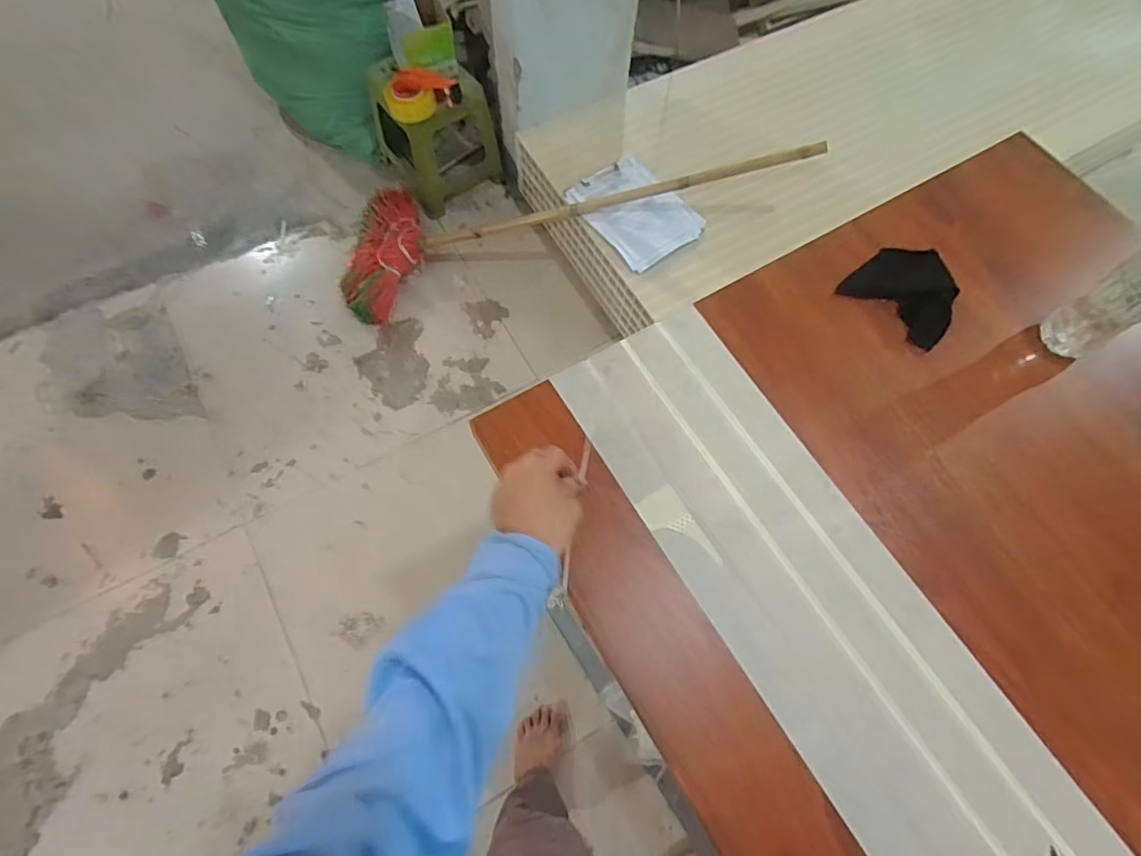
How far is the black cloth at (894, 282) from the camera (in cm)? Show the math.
Edge pixels: (847, 275), (943, 338)
True size ≈ 13.7 cm
Apparent size = √((943 − 847)² + (338 − 275)²) = 115 px
Focal length ≈ 570 px
Distance from the camera = focal length × true size / apparent size = 570 × 13.7 / 115 = 67.9 cm
